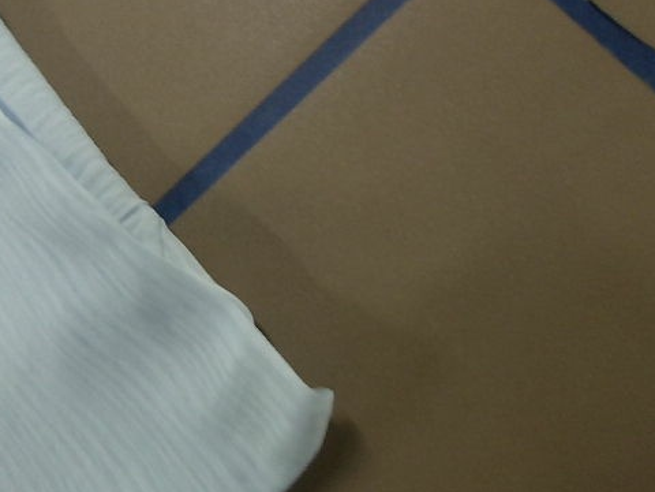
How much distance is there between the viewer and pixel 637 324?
18.9 centimetres

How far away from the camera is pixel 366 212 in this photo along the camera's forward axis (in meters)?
0.21

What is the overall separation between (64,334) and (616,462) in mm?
177

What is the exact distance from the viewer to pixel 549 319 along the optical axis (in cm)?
19.4

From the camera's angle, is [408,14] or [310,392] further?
[408,14]

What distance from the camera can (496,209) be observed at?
0.661 feet

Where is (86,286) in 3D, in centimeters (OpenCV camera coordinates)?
(-8.1, 1.3, 20.8)

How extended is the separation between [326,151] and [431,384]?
0.08 metres

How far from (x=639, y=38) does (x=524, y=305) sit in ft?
0.29

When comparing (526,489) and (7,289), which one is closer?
(526,489)

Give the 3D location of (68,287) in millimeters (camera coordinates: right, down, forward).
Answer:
(-88, 14, 210)

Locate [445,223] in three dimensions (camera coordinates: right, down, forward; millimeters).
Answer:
(38, -7, 204)

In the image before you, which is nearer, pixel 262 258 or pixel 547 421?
pixel 547 421

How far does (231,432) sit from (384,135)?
109 millimetres

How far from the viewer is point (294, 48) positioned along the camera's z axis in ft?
0.73

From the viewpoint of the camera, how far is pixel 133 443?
207mm

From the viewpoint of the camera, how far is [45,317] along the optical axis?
212 mm

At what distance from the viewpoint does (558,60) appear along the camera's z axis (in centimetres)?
20.4

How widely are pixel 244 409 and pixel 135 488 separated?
49 mm

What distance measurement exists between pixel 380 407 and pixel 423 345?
24 mm

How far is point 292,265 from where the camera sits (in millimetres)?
210
